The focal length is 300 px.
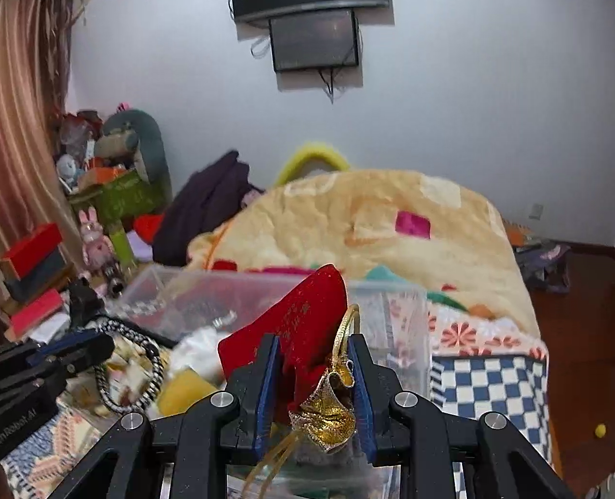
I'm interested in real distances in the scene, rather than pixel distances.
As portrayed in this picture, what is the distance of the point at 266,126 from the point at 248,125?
0.097 metres

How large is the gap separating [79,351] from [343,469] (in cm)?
16.7

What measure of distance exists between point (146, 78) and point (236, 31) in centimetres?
61.7

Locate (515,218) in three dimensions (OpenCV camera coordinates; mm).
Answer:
(1191, -199, 1406)

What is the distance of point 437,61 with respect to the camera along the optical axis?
110.0 centimetres

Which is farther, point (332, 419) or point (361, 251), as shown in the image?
point (361, 251)

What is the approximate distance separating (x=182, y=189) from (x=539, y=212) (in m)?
1.821

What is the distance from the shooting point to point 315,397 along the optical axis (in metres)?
0.103

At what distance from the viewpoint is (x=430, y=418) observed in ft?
0.208

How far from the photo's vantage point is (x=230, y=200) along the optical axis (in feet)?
2.848

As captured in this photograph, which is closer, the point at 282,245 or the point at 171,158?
the point at 282,245

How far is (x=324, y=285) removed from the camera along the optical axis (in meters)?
0.134

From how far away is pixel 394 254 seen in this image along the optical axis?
54.5 centimetres

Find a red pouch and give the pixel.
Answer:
(298,323)

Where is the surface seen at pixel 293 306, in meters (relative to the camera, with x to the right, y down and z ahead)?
(-0.006, 0.026, 0.135)

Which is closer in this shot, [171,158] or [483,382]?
[483,382]

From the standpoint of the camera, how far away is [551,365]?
0.799 meters

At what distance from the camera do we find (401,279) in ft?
1.528
